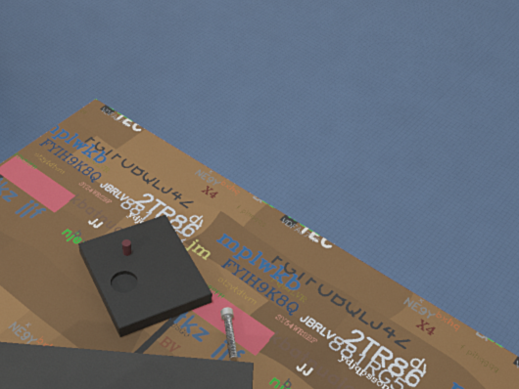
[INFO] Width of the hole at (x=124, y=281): 17 mm
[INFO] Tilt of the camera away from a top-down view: 43°
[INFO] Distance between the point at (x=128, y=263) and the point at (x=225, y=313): 70 mm
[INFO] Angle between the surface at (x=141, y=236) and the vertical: 90°
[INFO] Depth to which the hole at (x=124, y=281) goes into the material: 3 mm
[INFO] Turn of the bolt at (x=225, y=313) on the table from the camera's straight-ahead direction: 13°
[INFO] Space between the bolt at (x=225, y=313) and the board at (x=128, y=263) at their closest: 10 mm
